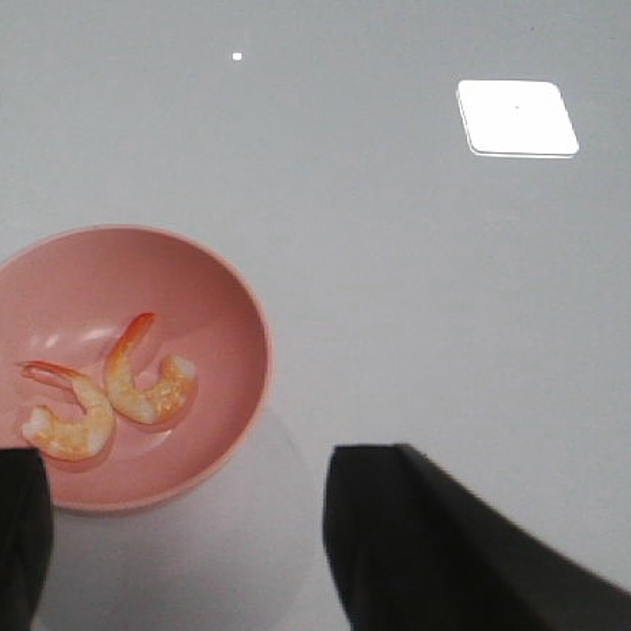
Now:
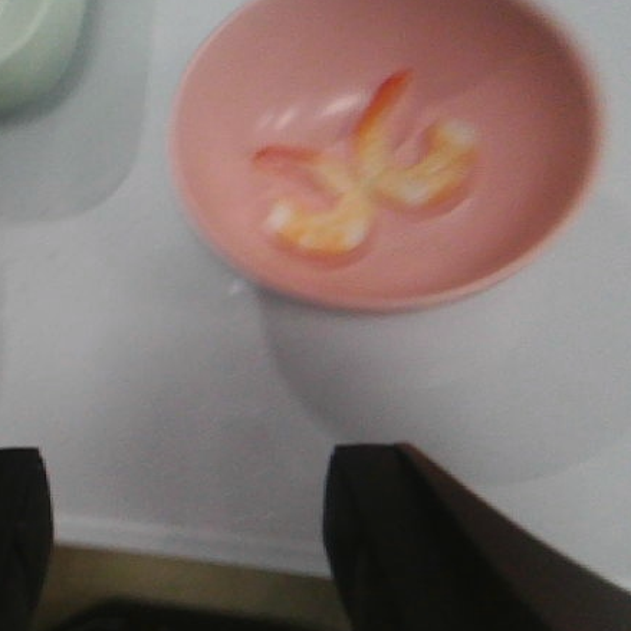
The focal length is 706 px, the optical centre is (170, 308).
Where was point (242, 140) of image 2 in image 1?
[13, 353]
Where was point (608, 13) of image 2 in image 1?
[298, 290]
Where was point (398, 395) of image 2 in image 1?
[123, 587]
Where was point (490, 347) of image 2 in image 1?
[200, 545]
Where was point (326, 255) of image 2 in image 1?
[73, 457]
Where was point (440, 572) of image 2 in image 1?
on the gripper
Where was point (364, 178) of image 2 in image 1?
[111, 395]
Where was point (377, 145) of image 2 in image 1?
[124, 369]
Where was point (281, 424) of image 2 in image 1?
hidden
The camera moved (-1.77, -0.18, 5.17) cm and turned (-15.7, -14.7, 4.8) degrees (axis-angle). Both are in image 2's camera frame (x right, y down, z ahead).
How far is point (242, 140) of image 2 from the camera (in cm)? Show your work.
Same point in image 1: (13, 353)
Lens distortion: small
Without the rotation = (13, 353) rotated by (15.7, 14.7, -4.8) degrees = (192, 163)
Shift in x = 192 - 242 = -50 px
Pixels from centre = 192 - 170 = 22 px
Depth = (focal length * move right - pixels from centre * move ahead) / shift = (706 * (-1.77) - 22 * 5.17) / (-50) = (-1249.62 - 113.74) / (-50) = -1363.36 / (-50) = 27.3 cm
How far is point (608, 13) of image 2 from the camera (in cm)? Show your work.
Same point in image 1: (298, 290)
Lens distortion: small
Without the rotation = (298, 290) rotated by (15.7, 14.7, -4.8) degrees = (501, 58)
Shift in x = 501 - 608 = -107 px
Pixels from centre = 501 - 170 = 331 px
Depth = (focal length * move right - pixels from centre * move ahead) / shift = (706 * (-1.77) - 331 * 5.17) / (-107) = (-1249.62 - 1711.27) / (-107) = -2960.89 / (-107) = 27.7 cm
